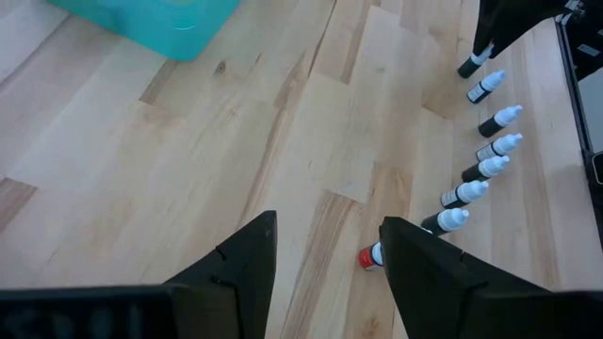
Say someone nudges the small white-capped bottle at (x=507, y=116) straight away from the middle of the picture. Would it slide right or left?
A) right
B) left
A
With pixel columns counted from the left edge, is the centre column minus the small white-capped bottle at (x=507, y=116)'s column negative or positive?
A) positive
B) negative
B
